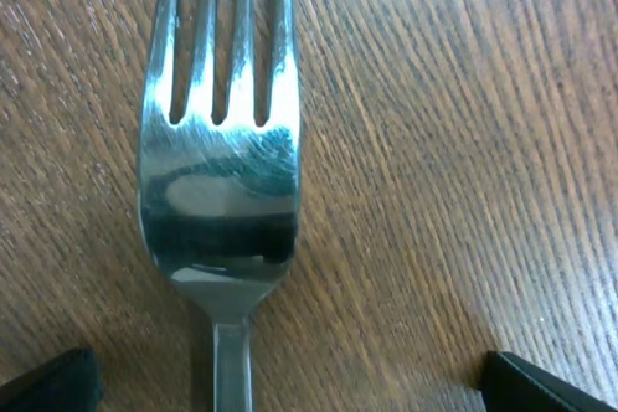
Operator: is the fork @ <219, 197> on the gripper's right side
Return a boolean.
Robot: False
